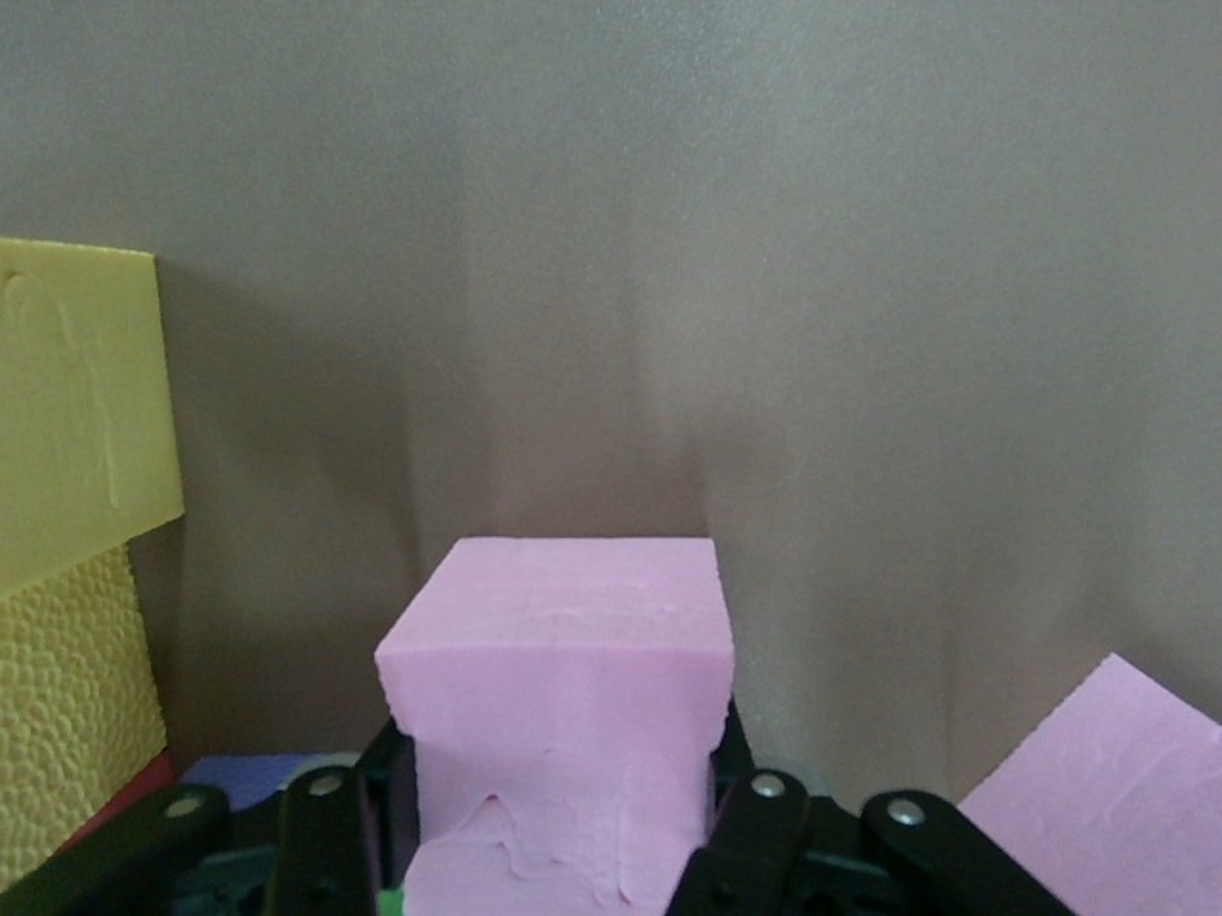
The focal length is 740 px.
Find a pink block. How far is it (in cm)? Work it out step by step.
Location: (558, 672)
Edges: (400, 727), (722, 727)
Size in pixels = 722 - 400 = 322 px
Actual size ≈ 5.8 cm
Distance from the camera = focal length · actual size / size in pixels = 740 · 5.8 / 322 = 13.3 cm
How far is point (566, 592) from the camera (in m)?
0.142
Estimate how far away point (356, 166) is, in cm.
16.3
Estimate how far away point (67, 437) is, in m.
0.143
